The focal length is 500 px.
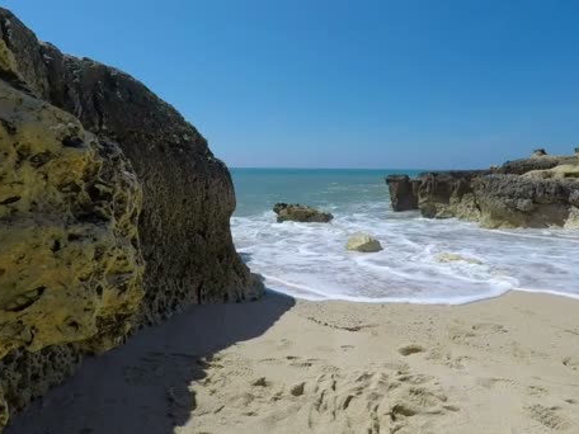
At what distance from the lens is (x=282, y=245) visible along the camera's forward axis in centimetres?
1039

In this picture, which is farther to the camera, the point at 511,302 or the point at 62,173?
the point at 511,302

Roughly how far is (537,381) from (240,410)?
6.68ft

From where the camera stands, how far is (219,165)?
5838 millimetres

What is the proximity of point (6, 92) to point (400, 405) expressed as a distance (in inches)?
102

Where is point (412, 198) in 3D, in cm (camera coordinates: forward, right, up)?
(2206, 554, 83)

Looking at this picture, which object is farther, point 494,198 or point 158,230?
point 494,198

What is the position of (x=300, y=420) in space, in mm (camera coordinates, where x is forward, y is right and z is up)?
(2926, 66, -1199)

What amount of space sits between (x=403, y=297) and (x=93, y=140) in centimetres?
480

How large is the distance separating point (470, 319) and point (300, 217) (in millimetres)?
11794

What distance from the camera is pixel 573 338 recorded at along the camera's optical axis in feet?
14.3

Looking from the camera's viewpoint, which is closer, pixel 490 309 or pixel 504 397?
pixel 504 397

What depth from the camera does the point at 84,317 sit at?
5.59 ft

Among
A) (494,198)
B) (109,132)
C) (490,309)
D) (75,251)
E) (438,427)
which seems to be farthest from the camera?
(494,198)

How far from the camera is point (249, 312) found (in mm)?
5058

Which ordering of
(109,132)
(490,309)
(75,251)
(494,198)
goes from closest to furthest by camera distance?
(75,251) < (109,132) < (490,309) < (494,198)

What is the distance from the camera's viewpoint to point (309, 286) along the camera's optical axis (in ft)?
21.6

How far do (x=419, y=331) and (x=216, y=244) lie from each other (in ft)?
7.90

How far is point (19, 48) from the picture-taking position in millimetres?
3376

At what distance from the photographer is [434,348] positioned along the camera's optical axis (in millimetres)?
4055

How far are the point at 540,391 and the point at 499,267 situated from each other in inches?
203

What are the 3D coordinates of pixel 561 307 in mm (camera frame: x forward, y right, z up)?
(5477, 3125, -1043)

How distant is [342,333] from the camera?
448 centimetres
